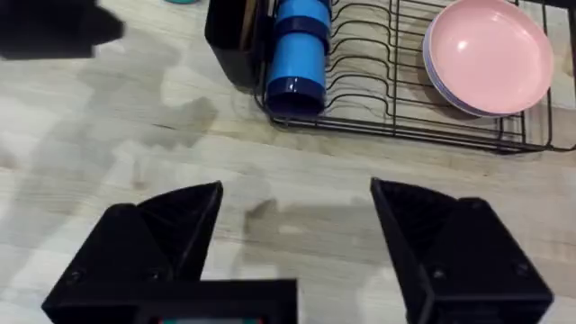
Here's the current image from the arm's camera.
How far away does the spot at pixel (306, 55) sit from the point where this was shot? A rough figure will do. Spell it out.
thirty-nine centimetres
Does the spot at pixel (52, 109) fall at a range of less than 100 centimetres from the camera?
yes
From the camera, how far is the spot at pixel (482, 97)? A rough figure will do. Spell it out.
forty-five centimetres
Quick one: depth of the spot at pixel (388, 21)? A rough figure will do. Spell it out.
fifty-one centimetres
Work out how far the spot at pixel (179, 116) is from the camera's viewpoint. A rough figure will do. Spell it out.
forty-six centimetres
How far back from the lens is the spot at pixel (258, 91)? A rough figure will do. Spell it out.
forty-eight centimetres
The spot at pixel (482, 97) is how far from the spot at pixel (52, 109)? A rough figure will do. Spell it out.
fifty-nine centimetres
